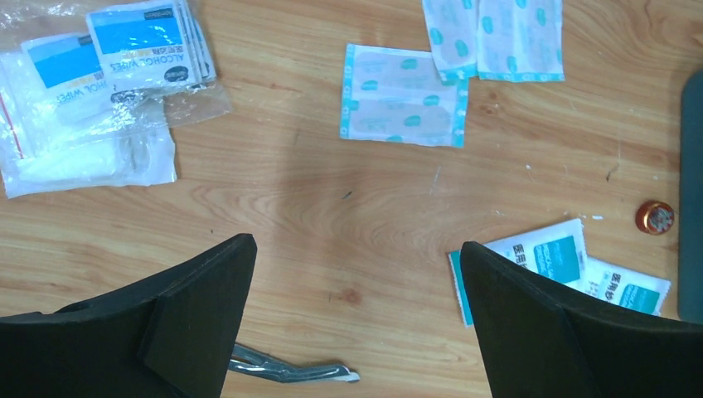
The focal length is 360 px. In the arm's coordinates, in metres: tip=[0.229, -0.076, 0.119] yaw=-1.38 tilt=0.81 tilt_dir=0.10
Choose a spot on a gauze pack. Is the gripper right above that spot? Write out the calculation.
Gauze pack: at (404, 107)
Spot straight below the gripper: (343, 218)
Error right in the image ≈ 0.040 m
Error up in the image ≈ 0.078 m
Image right, in the arm's axes = (cos(yaw), sin(yaw)) = (cos(-1.38), sin(-1.38)) = (0.190, -0.982)
Image up, in the arm's axes = (-sin(yaw), cos(yaw)) = (0.982, 0.190)
Move = error right * image right + error up * image up = 0.040 * (0.190, -0.982) + 0.078 * (0.982, 0.190) = (0.084, -0.024) m
Goal = tip + move = (0.229, -0.076) + (0.084, -0.024) = (0.313, -0.100) m
Length of the move = sqrt(0.084^2 + (-0.024)^2) = 0.087 m
Lined up (within 0.02 m)? 0.087 >= 0.02, so no
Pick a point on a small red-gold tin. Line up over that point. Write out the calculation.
Small red-gold tin: at (655, 213)
Spot straight below the gripper: (343, 218)
Error right in the image ≈ 0.235 m
Error up in the image ≈ 0.005 m
Image right, in the arm's axes = (cos(yaw), sin(yaw)) = (cos(-1.38), sin(-1.38)) = (0.190, -0.982)
Image up, in the arm's axes = (-sin(yaw), cos(yaw)) = (0.982, 0.190)
Move = error right * image right + error up * image up = 0.235 * (0.190, -0.982) + 0.005 * (0.982, 0.190) = (0.050, -0.230) m
Goal = tip + move = (0.229, -0.076) + (0.050, -0.230) = (0.279, -0.306) m
Length of the move = sqrt(0.050^2 + (-0.230)^2) = 0.235 m
Lined up before moving (within 0.02 m)? 0.235 >= 0.02, so no
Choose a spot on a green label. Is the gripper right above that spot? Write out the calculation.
Green label: at (555, 253)
Spot straight below the gripper: (343, 218)
Error right in the image ≈ 0.157 m
Error up in the image ≈ -0.025 m
Image right, in the arm's axes = (cos(yaw), sin(yaw)) = (cos(-1.38), sin(-1.38)) = (0.190, -0.982)
Image up, in the arm's axes = (-sin(yaw), cos(yaw)) = (0.982, 0.190)
Move = error right * image right + error up * image up = 0.157 * (0.190, -0.982) + (-0.025) * (0.982, 0.190) = (0.005, -0.159) m
Goal = tip + move = (0.229, -0.076) + (0.005, -0.159) = (0.234, -0.235) m
Length of the move = sqrt(0.005^2 + (-0.159)^2) = 0.159 m
Lined up (within 0.02 m)? 0.159 >= 0.02, so no
